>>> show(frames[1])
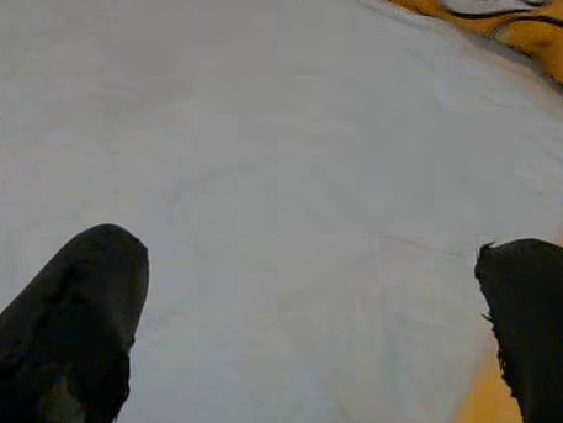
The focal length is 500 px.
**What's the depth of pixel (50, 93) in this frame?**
about 0.444 m

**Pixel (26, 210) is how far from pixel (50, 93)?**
about 0.157 m

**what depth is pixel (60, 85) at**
about 0.454 m

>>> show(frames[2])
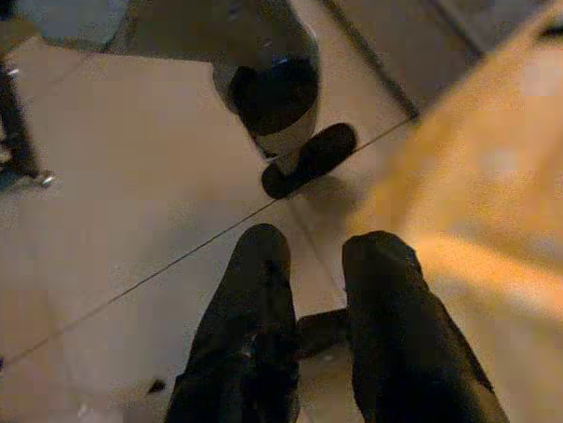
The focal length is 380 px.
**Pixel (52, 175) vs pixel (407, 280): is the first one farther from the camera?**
yes

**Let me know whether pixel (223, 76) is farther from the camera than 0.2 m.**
yes

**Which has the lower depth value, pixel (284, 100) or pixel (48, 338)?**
pixel (284, 100)

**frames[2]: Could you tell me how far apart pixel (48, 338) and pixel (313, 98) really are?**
about 0.747 m

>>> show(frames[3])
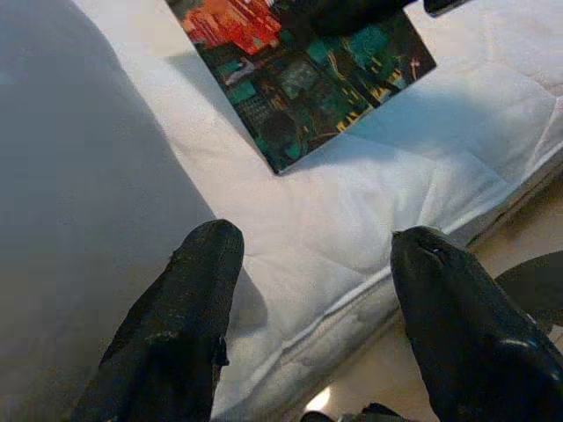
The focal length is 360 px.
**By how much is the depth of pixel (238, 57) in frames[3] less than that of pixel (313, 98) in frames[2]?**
0.076 m

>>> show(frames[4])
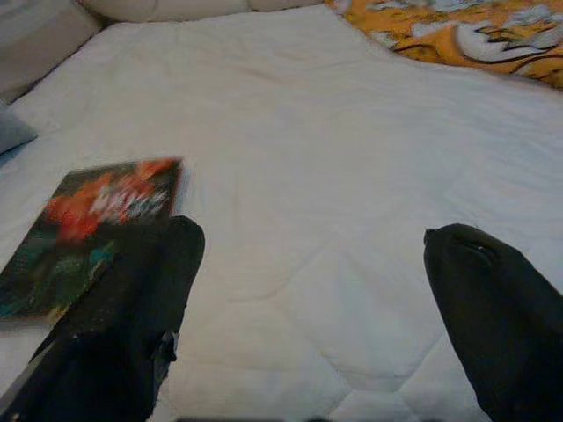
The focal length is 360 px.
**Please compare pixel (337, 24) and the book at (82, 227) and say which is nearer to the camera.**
the book at (82, 227)

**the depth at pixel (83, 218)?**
about 0.367 m

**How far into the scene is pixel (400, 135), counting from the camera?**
about 0.485 m

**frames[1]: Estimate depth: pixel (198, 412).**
about 0.247 m

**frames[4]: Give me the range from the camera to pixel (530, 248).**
about 0.327 m

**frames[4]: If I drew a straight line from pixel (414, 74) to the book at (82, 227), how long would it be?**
about 0.592 m

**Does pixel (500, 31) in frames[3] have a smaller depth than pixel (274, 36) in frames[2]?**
no

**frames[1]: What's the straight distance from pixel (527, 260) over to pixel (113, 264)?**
about 0.075 m

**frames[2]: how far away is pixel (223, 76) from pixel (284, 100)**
about 0.058 m

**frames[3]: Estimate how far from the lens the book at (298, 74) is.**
about 0.285 m

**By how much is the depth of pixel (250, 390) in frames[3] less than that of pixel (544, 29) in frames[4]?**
0.327 m

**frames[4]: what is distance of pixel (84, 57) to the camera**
about 0.840 m

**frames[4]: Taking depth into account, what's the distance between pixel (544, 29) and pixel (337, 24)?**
about 0.485 m

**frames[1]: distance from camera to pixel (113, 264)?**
about 0.088 m

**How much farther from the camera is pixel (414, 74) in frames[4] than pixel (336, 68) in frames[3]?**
0.364 m

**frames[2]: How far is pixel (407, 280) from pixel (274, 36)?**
about 0.254 m

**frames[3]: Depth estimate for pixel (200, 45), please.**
about 0.281 m

